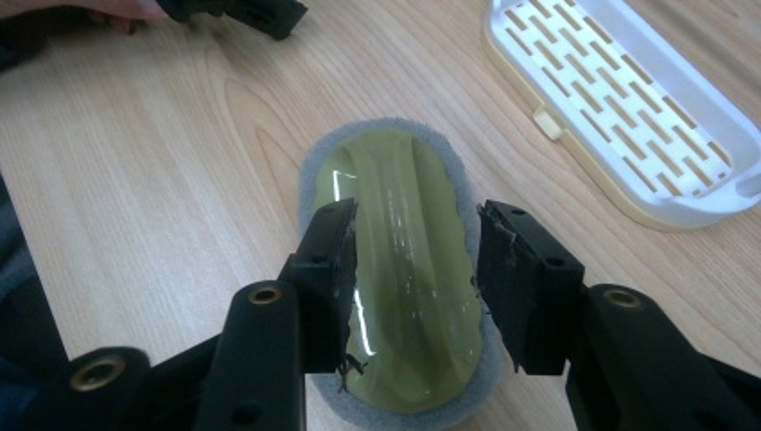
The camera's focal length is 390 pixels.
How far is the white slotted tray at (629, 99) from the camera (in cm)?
19.8
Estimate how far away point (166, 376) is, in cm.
6.0
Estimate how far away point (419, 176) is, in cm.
15.8
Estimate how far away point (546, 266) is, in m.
0.07
